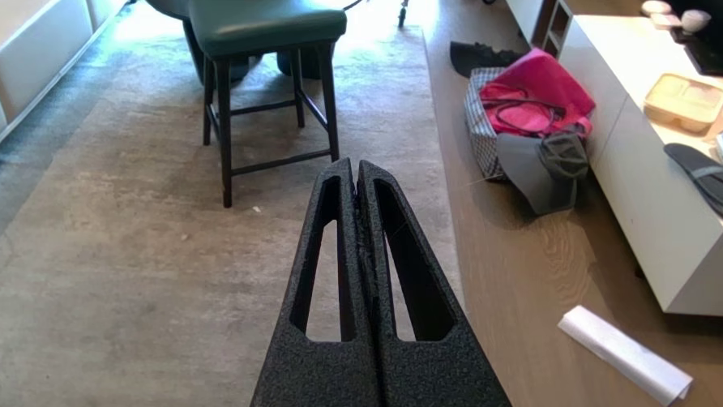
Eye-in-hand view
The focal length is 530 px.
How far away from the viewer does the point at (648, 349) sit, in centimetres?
139.2 cm

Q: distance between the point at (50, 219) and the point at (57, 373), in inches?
22.9 in

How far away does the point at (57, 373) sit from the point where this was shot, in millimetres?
1217 mm

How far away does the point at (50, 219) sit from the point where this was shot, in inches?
62.7 in

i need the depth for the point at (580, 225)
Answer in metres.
1.767 m

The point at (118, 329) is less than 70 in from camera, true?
Yes

